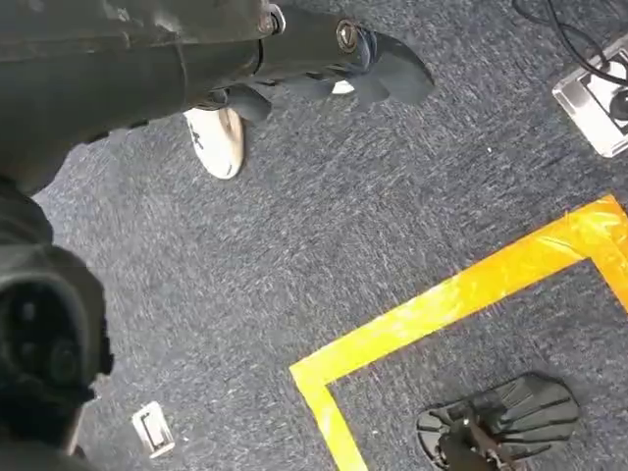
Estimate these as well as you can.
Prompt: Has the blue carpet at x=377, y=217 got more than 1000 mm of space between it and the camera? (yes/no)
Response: no

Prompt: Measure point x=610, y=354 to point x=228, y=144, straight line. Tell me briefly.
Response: Roughly 686 mm in a straight line.

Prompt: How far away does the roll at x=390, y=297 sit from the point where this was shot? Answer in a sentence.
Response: I don't see the roll anywhere in the frame.

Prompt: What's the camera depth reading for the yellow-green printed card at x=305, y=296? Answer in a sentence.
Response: The camera can't see the yellow-green printed card from here.

